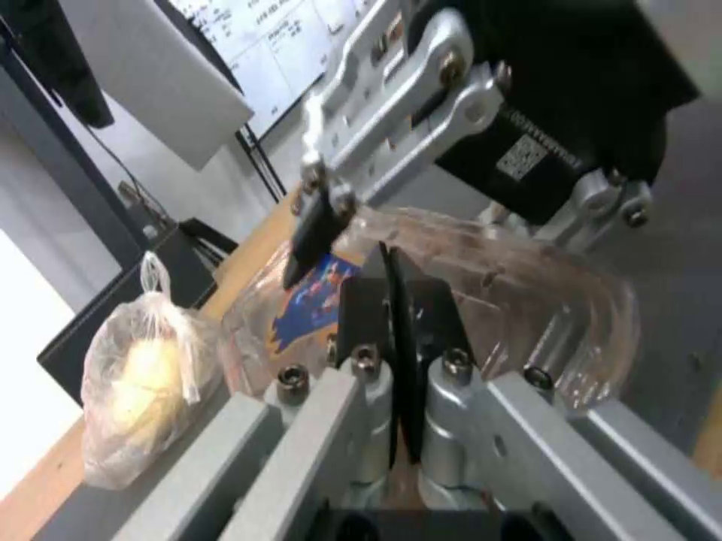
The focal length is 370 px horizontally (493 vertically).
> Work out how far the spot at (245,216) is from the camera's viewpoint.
Depth: 2.732 m.
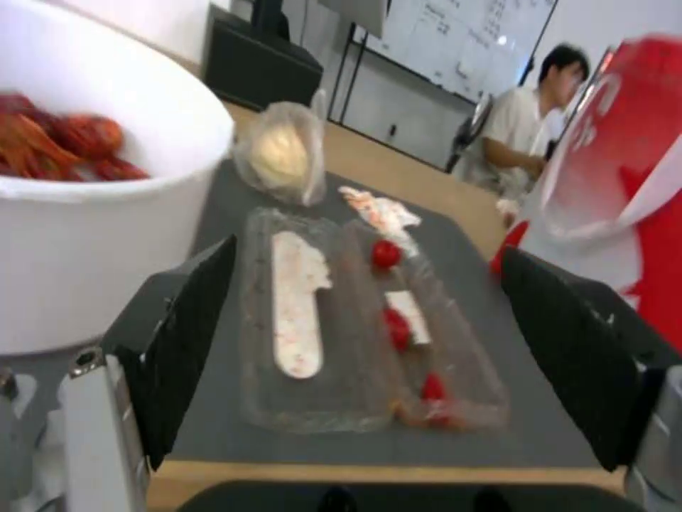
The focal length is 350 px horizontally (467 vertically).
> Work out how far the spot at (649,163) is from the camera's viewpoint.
Depth: 0.324 m.
